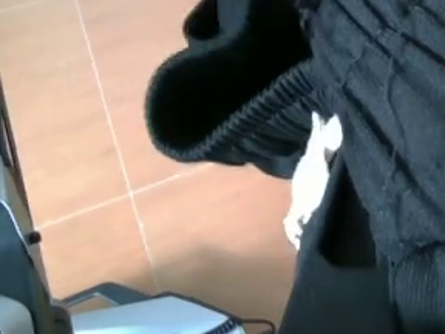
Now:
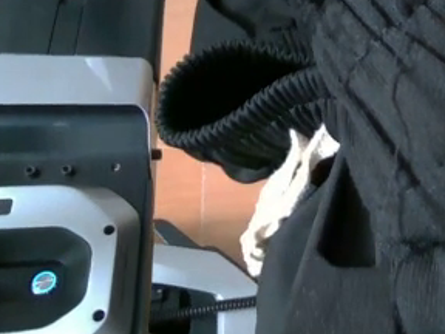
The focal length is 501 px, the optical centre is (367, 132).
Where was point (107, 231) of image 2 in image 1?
out of view
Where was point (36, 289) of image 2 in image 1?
out of view
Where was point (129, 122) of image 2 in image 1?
out of view
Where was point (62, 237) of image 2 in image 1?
out of view
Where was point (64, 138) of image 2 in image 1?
out of view
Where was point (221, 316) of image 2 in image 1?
out of view
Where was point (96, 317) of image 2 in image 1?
out of view
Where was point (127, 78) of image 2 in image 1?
out of view
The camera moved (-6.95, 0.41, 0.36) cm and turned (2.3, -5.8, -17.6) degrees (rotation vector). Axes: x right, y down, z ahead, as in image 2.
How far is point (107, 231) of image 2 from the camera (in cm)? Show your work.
In image 1: out of view, so can't triangulate
Depth: about 36.9 cm
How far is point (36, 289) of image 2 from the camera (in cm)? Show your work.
In image 1: out of view, so can't triangulate
Depth: about 35.1 cm
